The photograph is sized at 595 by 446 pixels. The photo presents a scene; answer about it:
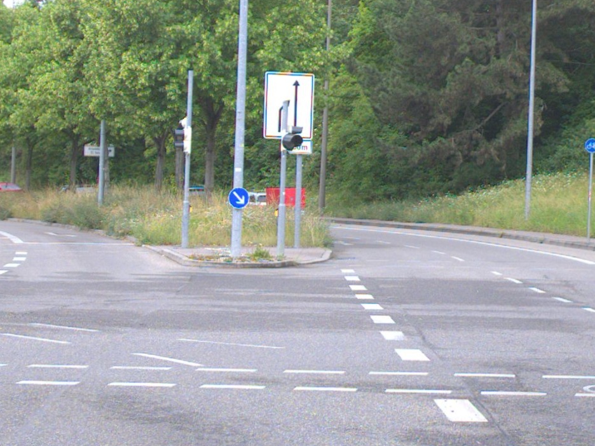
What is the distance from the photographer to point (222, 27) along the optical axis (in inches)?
2434

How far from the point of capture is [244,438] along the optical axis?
13.0 meters

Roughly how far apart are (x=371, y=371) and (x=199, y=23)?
44500mm

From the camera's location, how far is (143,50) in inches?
2435

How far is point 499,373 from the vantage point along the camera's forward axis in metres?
18.2

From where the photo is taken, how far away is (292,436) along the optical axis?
13.1 metres

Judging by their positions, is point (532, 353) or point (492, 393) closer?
point (492, 393)

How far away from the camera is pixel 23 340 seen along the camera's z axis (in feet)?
69.3

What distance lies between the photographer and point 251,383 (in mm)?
16805

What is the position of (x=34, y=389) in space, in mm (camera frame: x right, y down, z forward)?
(-1930, 1213, 16023)

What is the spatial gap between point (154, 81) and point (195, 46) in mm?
1806

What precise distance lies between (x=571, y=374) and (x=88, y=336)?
20.0 ft

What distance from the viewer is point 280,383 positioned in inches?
662

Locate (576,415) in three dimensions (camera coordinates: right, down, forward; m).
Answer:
(1.87, 1.29, 14.60)

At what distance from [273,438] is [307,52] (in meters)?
49.4

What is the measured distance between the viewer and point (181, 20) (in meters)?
61.9

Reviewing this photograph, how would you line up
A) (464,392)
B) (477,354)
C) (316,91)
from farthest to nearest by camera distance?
(316,91), (477,354), (464,392)

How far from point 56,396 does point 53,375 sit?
1863 millimetres

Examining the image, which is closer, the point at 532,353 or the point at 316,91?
the point at 532,353

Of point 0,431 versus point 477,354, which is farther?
point 477,354

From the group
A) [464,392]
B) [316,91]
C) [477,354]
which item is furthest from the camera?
[316,91]

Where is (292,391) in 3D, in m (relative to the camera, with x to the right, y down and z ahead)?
(-0.04, 1.24, 16.23)

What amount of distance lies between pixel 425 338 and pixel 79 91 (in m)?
56.5
